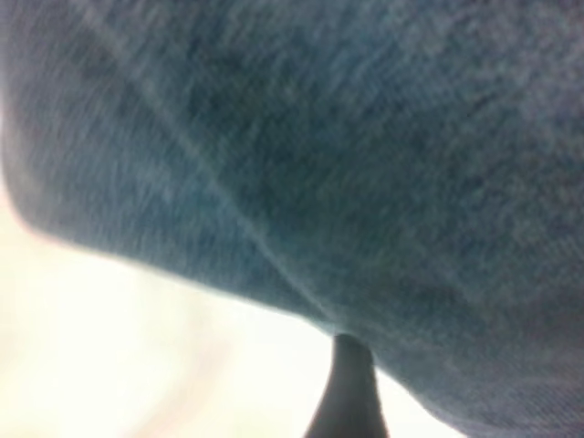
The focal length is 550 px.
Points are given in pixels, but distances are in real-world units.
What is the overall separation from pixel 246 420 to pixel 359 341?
0.293 ft

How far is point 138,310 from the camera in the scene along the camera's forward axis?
17.8 centimetres

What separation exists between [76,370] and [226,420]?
57mm

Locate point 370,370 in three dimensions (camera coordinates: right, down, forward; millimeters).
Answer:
(16, 27, 104)

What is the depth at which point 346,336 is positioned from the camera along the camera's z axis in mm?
121

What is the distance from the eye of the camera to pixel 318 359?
0.559 ft

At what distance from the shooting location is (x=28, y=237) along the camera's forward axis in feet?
0.578

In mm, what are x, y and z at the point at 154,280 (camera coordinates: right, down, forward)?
(-41, 18, 171)

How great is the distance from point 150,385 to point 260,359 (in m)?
0.048

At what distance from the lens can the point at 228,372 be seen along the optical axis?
7.16 inches

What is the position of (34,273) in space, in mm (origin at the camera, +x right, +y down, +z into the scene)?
(-81, 16, 181)

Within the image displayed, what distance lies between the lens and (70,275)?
0.589 feet

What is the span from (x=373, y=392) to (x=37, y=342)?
0.475 ft

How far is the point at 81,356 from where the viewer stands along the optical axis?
0.643 ft

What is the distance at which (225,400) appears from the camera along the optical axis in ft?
0.620

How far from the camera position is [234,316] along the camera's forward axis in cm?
17.0

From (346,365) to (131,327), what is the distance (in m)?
0.098
